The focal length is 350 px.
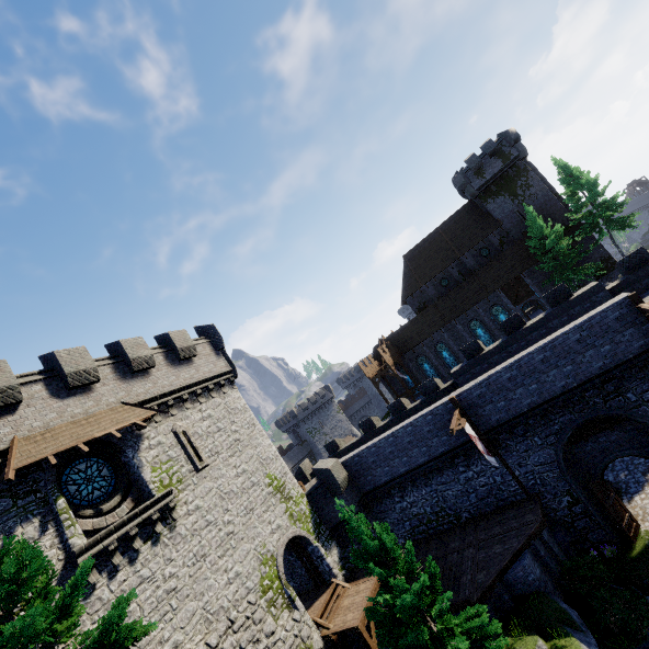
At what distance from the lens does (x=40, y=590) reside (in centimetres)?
896

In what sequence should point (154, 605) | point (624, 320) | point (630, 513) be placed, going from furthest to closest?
1. point (630, 513)
2. point (624, 320)
3. point (154, 605)

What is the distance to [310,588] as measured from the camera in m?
20.3

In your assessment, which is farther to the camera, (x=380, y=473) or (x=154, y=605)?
(x=380, y=473)

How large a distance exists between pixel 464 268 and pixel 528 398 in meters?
29.8

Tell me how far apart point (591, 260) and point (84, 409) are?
160 feet

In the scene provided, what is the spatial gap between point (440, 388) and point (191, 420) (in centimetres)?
1669

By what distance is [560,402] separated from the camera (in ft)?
60.3

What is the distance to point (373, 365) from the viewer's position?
45671 millimetres

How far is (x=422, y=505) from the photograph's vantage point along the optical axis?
22.7m

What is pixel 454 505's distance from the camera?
71.4 ft

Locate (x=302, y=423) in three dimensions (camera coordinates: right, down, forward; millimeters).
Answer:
(-4615, 20600, 71811)

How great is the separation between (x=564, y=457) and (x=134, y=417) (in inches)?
869

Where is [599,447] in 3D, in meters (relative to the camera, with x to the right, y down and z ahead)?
(15.07, 6.81, 18.97)

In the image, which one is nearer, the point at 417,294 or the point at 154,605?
the point at 154,605

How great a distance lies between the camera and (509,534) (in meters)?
18.0

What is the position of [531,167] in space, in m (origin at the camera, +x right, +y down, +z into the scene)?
(24.66, -18.67, 42.21)

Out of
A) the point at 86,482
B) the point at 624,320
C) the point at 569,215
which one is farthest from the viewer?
the point at 569,215

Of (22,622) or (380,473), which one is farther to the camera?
(380,473)

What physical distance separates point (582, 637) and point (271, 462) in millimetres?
15897

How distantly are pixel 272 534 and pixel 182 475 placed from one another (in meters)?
5.88

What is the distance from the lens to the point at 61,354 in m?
15.5

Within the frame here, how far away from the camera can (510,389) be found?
1923cm
